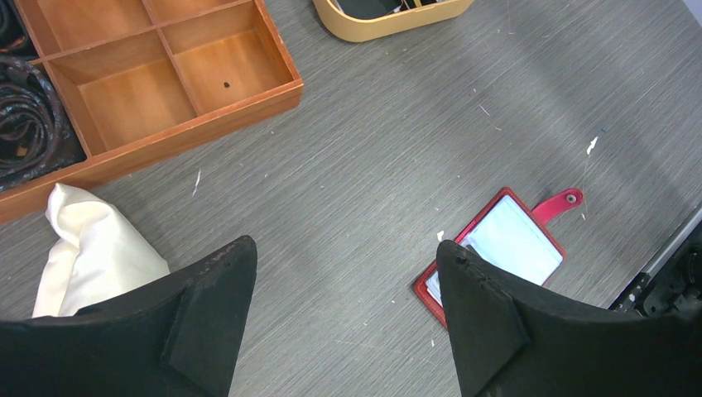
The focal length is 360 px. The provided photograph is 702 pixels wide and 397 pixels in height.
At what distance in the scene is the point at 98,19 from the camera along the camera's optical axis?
31.6cm

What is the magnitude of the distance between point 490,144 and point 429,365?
9.51 inches

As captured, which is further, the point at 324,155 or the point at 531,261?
the point at 531,261

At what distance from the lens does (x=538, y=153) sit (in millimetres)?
410

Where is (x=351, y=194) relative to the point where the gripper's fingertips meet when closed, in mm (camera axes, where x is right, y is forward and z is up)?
(3, 203, 24)

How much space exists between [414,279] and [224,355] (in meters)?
0.267

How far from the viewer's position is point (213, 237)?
0.318 m

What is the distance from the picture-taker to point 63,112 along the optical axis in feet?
0.822

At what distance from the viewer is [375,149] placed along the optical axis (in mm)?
364

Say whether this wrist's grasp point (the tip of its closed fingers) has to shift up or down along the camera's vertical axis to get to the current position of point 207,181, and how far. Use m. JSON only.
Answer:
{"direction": "up", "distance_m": 0.035}

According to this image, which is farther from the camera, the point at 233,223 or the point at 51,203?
the point at 233,223

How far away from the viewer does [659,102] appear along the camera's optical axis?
0.465 m

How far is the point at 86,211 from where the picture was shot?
0.262m

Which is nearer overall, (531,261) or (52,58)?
(52,58)

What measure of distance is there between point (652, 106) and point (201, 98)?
54.8 cm

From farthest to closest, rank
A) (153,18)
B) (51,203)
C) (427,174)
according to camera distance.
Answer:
(427,174) → (153,18) → (51,203)

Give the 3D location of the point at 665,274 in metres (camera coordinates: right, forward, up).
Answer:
(0.375, 0.421, -0.087)

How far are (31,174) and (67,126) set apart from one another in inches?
1.61

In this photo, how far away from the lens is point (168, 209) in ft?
1.024

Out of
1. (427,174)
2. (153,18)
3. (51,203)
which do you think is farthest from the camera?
(427,174)

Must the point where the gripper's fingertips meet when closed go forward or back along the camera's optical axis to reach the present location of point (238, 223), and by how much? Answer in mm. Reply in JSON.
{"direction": "forward", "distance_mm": 175}

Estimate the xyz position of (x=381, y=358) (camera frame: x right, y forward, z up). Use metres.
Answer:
(0.029, 0.337, -0.149)

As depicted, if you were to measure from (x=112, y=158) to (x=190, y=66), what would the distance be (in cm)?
11.7

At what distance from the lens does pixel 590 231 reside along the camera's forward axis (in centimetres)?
41.2

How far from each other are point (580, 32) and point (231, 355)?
539 millimetres

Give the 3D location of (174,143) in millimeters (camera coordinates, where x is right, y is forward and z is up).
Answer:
(-145, 293, 47)

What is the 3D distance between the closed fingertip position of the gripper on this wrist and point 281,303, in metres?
0.199
